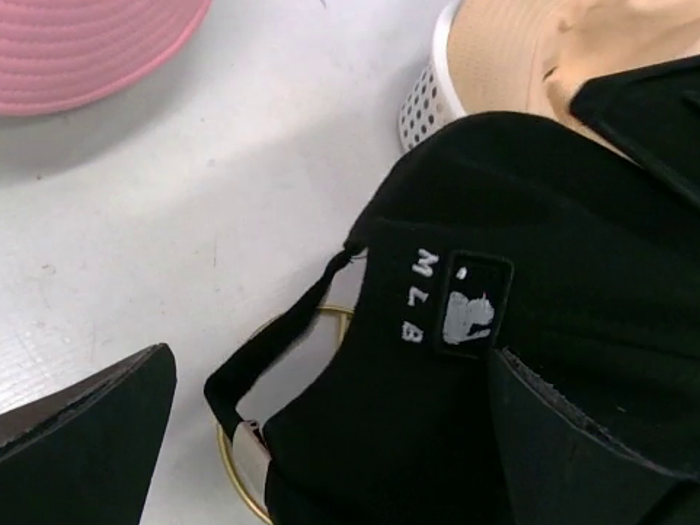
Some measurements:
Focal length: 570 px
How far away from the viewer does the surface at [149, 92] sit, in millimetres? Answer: 359 millimetres.
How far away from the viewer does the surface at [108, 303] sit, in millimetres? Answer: 309 millimetres.
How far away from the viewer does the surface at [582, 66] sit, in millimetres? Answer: 437 millimetres.
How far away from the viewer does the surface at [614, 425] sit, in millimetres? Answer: 91 millimetres.
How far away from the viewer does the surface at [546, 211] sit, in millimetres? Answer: 174 millimetres.
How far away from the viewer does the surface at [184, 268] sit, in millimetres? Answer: 335 millimetres.
